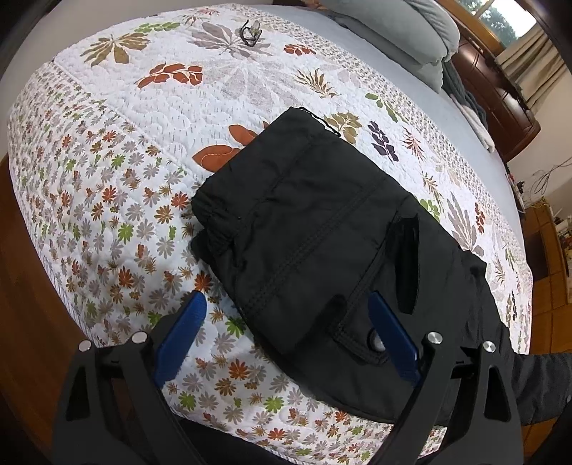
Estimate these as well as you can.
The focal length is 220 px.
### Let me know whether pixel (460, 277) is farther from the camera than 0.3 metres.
no

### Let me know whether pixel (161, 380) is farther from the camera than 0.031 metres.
yes

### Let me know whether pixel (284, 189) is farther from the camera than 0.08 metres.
yes

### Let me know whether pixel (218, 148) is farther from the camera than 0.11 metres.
yes

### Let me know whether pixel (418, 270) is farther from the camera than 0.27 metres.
no

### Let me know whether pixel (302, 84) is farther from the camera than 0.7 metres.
no

